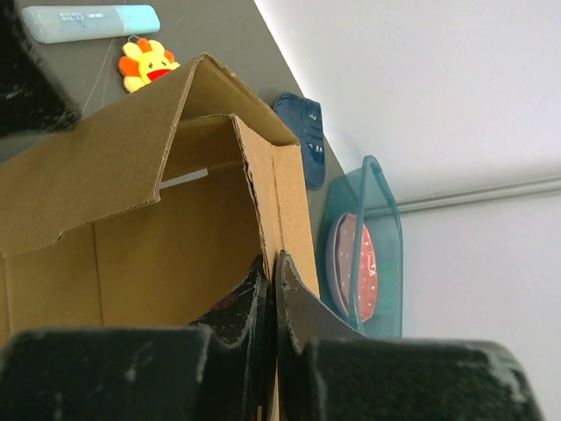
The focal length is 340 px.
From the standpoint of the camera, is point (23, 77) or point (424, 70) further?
point (424, 70)

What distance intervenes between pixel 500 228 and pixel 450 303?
19.0 cm

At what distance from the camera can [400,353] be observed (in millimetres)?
32

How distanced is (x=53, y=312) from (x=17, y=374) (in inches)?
8.87

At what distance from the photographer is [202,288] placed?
190 mm

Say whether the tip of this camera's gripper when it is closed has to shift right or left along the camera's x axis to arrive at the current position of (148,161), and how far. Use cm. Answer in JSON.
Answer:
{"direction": "left", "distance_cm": 3.7}

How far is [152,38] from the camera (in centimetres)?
33.6

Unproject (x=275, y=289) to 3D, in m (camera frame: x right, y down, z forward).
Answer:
(-0.001, 0.023, 0.103)

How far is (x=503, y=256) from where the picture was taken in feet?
2.102

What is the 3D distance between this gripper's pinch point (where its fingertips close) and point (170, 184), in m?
0.085

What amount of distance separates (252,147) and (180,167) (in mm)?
68

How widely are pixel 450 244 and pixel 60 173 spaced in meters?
0.730

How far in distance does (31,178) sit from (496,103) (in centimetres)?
66.7

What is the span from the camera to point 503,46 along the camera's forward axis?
0.510 m

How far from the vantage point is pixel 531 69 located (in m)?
0.526

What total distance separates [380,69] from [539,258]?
43.8 cm

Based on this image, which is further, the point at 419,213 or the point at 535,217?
the point at 419,213

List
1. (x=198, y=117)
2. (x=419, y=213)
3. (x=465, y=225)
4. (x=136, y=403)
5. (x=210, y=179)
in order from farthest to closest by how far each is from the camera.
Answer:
(x=419, y=213) > (x=465, y=225) > (x=210, y=179) > (x=198, y=117) > (x=136, y=403)

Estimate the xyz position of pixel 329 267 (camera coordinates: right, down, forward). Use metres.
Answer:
(0.079, 0.087, 0.557)

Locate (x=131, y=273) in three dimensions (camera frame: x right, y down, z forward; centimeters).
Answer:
(-9.3, 3.7, 21.4)

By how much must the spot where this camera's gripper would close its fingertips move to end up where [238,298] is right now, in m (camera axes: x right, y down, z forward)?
(-0.008, 0.003, -0.055)

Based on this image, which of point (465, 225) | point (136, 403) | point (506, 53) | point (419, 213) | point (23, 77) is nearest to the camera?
point (136, 403)

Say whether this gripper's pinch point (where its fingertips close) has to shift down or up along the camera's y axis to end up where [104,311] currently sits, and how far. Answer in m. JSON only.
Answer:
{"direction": "down", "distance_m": 0.043}

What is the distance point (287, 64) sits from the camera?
59.3 centimetres

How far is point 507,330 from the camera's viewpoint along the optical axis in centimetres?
56.0

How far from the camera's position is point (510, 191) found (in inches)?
27.46
